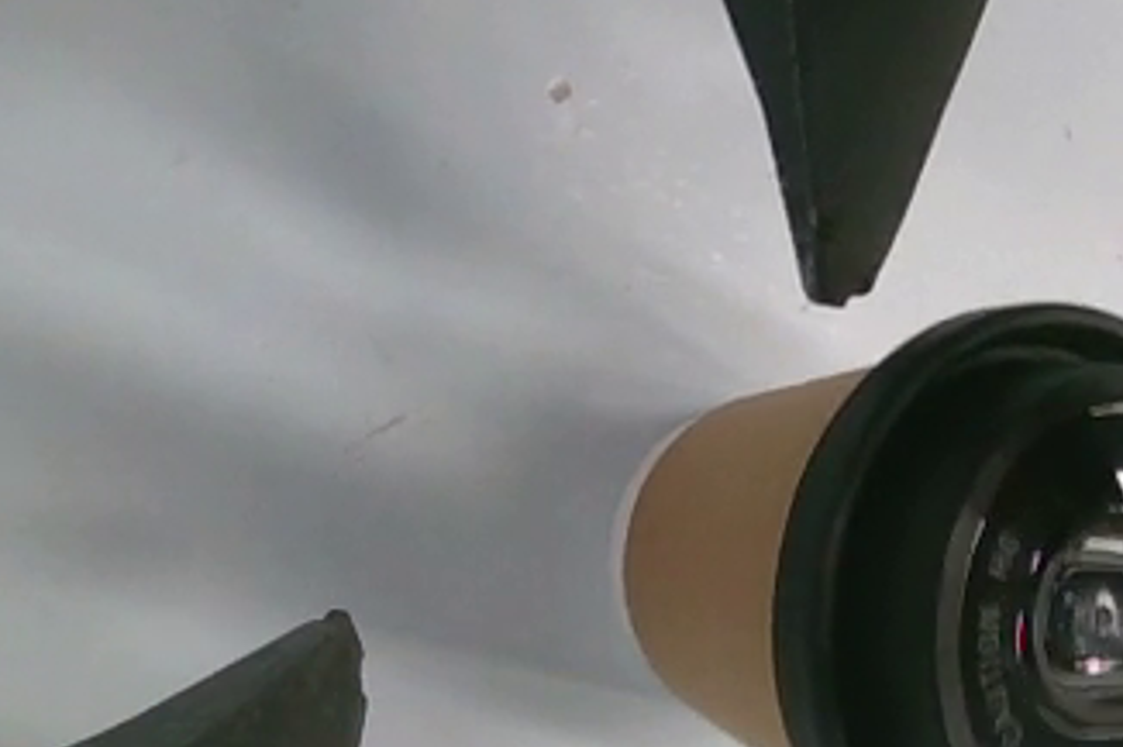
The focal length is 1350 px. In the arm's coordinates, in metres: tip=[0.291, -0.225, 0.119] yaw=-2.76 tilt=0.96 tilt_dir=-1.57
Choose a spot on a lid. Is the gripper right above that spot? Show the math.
Lid: pixel (1028, 607)
Spot straight below the gripper: (463, 586)
Error right in the picture ≈ 0.046 m
Error up in the picture ≈ 0.003 m
Picture right, in the arm's axes = (cos(yaw), sin(yaw)) = (cos(-2.76), sin(-2.76)) = (-0.928, -0.372)
Picture up, in the arm's axes = (-sin(yaw), cos(yaw)) = (0.372, -0.928)
Move = error right × picture right + error up × picture up = 0.046 × (-0.928, -0.372) + 0.003 × (0.372, -0.928) = (-0.042, -0.020) m
Goal = tip + move = (0.291, -0.225) + (-0.042, -0.020) = (0.249, -0.245) m
Distance to move = √((-0.042)² + (-0.020)²) = 0.047 m
Lined up (within 0.02 m)? 0.047 ≥ 0.02, so no
